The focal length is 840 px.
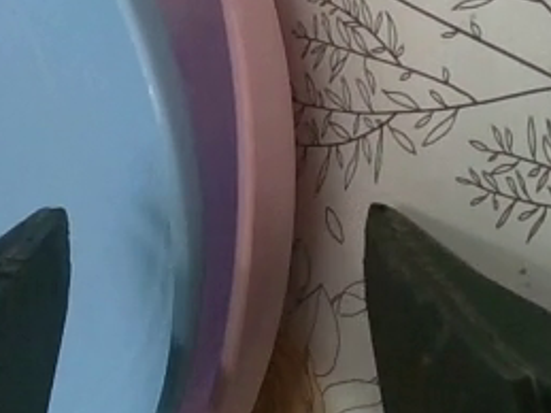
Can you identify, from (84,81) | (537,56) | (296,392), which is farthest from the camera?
(296,392)

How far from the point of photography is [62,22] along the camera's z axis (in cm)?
15.4

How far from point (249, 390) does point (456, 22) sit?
0.076 metres

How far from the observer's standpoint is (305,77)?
17.0 cm

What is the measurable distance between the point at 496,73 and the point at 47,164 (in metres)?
0.090

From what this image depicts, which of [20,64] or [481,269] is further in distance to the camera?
[20,64]

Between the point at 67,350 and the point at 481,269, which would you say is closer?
the point at 481,269

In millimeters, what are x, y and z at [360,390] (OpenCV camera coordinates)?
(16, 34, 163)

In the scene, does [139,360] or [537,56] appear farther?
[139,360]

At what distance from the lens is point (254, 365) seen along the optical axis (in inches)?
6.10

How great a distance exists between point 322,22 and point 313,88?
0.044 ft

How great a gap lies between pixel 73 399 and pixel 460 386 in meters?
0.107

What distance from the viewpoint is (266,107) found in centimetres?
14.4

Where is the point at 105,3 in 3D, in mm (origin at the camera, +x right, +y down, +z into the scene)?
(-30, -36, 144)

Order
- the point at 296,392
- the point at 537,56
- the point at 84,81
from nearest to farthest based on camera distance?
the point at 537,56 → the point at 84,81 → the point at 296,392

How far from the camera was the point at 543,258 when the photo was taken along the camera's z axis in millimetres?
131

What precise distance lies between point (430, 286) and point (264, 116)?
49mm

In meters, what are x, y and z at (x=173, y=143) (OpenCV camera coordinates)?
(-0.015, -0.010, 0.125)

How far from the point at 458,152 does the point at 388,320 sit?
3.2 cm

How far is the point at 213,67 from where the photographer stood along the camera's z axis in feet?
0.620

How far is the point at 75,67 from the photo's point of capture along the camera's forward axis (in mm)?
156

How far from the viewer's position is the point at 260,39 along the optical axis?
14.5cm

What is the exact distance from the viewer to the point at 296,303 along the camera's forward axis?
0.175 metres
